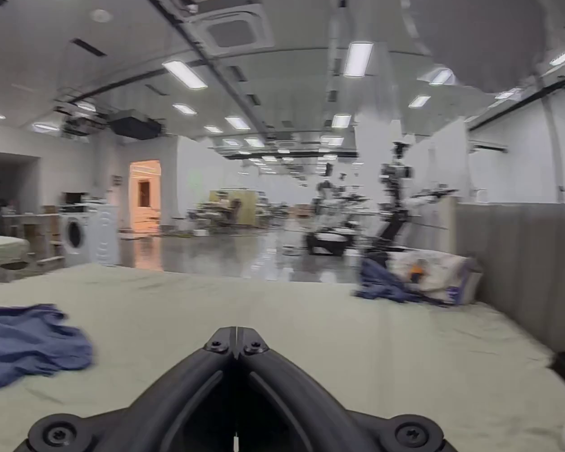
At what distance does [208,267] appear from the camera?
3483 mm

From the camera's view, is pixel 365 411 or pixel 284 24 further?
pixel 284 24

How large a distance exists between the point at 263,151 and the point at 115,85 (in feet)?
16.21

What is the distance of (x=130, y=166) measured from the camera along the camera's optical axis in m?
6.92

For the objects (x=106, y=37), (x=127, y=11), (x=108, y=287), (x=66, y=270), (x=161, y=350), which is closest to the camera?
(x=161, y=350)

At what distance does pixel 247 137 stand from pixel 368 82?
419.7cm

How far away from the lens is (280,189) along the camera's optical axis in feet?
25.98

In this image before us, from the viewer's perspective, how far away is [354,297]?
922mm

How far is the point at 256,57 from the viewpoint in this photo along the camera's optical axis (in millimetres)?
6155

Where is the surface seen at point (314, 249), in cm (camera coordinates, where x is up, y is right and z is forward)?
(-39.4, 55.1, 434.0)

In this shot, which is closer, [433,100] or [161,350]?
[161,350]

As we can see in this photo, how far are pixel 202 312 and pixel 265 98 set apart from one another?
333.80 inches

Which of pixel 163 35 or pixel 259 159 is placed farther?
pixel 259 159

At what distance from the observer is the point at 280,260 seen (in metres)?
4.03

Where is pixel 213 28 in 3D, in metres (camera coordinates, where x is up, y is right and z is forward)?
(2.706, -0.813, 2.723)

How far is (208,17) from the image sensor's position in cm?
249.5

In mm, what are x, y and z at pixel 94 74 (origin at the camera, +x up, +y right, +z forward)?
(4395, -5102, 5031)

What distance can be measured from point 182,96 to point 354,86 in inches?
201.97

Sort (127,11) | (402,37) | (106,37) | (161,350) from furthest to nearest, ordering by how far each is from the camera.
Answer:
(402,37) → (106,37) → (127,11) → (161,350)

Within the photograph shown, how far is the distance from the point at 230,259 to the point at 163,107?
596.1 cm

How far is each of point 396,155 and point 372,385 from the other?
2711mm

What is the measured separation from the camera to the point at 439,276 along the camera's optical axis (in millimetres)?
846

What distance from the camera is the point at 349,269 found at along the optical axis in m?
3.37
